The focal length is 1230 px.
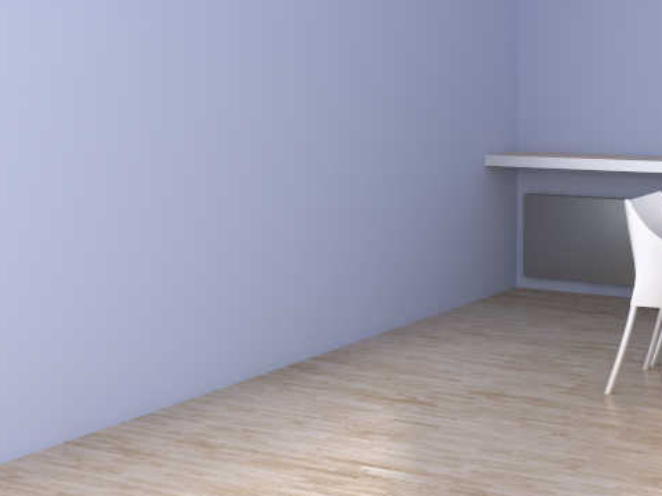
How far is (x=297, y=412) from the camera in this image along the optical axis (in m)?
4.76

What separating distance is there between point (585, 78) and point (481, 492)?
154 inches

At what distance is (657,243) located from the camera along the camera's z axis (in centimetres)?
480

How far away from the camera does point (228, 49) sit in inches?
197

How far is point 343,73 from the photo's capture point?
5.73 metres

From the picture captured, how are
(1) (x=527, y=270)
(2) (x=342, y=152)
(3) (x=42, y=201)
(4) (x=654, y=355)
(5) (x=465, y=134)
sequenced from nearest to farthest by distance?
(3) (x=42, y=201) → (4) (x=654, y=355) → (2) (x=342, y=152) → (5) (x=465, y=134) → (1) (x=527, y=270)

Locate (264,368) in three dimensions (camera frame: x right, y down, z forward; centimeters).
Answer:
(-28, 51, 539)

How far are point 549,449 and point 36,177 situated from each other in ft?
6.45

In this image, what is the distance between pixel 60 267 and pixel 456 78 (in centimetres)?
304

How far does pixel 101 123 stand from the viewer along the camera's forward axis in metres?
4.43

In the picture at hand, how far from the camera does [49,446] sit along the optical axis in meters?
4.37

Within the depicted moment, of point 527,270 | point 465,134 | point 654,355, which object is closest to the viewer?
point 654,355

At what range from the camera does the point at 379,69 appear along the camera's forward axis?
19.7 feet

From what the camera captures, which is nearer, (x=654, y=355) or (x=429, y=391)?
(x=429, y=391)

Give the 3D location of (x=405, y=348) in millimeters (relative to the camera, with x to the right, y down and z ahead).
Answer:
(355, 474, 5841)

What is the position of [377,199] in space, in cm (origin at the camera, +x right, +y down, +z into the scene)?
(23, -24, 608)

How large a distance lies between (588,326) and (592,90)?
159 cm

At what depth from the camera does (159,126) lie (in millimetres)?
4691

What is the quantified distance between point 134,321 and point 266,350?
86 centimetres

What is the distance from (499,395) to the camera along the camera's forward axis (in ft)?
16.3

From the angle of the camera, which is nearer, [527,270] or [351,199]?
[351,199]

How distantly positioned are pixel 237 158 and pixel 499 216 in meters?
2.59

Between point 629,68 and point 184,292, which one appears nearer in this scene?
point 184,292
